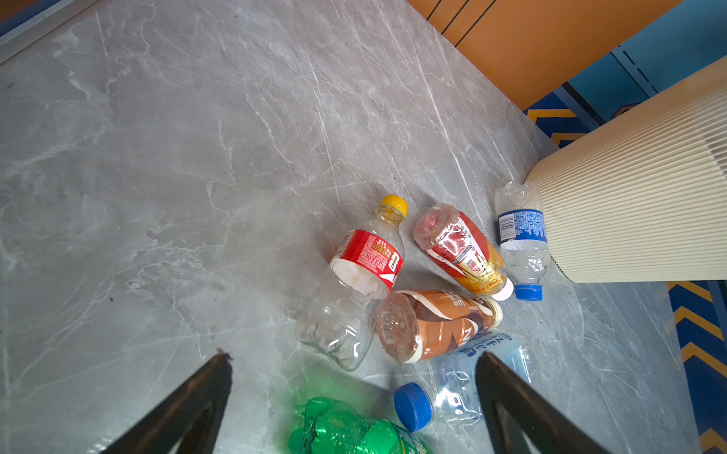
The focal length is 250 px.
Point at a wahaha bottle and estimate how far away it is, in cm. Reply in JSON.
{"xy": [337, 338], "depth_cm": 18.5}
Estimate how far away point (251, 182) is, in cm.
24.9
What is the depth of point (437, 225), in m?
0.28
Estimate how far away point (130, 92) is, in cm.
22.4
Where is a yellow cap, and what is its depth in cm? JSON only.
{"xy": [392, 201], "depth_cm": 26.5}
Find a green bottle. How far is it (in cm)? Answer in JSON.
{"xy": [337, 431], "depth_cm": 17.7}
